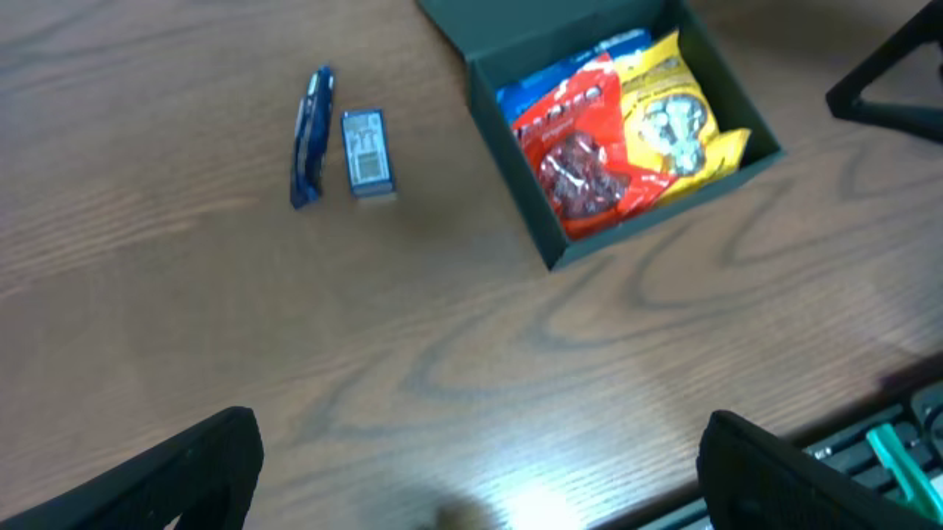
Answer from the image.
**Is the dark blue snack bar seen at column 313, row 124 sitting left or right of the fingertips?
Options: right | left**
left

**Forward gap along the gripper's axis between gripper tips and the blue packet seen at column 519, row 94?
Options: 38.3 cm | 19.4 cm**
38.3 cm

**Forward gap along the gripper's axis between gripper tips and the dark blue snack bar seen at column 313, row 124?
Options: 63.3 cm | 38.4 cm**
38.4 cm

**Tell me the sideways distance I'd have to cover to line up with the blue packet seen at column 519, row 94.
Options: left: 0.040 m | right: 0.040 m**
right: 0.040 m

